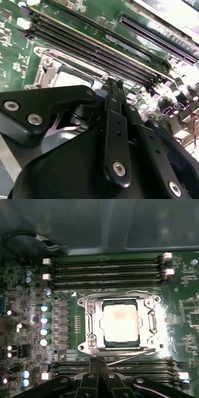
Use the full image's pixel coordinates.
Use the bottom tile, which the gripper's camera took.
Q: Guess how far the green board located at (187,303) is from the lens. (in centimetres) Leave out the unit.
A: 20.8
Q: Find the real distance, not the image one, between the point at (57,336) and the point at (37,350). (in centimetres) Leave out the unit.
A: 3.0
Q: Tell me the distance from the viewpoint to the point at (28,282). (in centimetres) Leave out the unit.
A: 20.3
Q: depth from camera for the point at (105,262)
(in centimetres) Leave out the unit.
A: 21.3
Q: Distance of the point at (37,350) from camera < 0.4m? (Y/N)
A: Y.
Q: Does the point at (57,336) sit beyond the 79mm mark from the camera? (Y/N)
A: Y.
